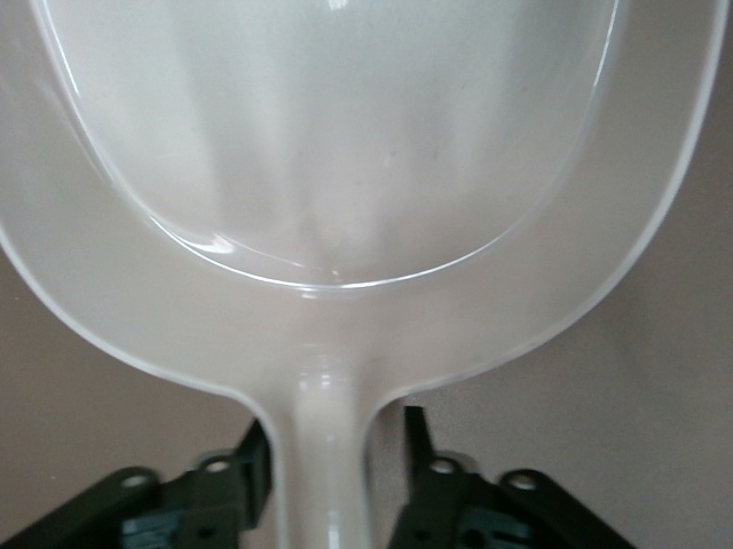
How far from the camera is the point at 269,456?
5.61 inches

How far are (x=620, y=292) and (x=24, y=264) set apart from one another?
0.692ft

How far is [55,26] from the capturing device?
0.528ft

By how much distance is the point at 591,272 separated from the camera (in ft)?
0.488

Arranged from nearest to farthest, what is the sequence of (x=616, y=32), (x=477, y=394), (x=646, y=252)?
(x=616, y=32) < (x=646, y=252) < (x=477, y=394)

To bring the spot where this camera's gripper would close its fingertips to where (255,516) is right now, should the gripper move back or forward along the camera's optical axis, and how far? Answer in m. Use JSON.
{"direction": "back", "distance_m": 0.037}

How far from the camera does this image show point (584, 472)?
20.9 cm

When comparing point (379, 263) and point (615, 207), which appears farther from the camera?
point (379, 263)

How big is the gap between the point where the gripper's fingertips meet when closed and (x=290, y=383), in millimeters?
32

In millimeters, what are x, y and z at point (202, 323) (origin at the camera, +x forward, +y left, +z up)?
(161, 61, -16)

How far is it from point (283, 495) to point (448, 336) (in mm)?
78

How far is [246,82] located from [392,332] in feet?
0.358

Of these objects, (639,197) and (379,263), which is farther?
(379,263)

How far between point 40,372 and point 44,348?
1.5 centimetres

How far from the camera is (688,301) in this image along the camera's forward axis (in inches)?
6.99

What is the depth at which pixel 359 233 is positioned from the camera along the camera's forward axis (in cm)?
18.1

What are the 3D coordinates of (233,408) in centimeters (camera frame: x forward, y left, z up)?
(21.6, 6.7, -6.3)

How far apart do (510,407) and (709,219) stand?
0.110m

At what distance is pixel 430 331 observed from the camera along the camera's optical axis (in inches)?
6.50

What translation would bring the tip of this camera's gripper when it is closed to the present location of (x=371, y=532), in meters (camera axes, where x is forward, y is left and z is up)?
(0.067, -0.011, -0.071)

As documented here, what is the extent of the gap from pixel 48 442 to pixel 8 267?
98 mm

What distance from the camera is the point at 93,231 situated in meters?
0.158

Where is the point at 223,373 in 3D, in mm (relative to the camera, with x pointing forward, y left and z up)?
(148, 49, -31)

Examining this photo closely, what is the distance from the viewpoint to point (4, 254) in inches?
7.91

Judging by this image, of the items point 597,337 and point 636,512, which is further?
point 636,512

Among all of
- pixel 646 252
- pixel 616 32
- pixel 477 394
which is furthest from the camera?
pixel 477 394

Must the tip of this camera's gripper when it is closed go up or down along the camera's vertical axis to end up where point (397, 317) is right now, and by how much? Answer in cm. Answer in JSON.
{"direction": "up", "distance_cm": 4.7}
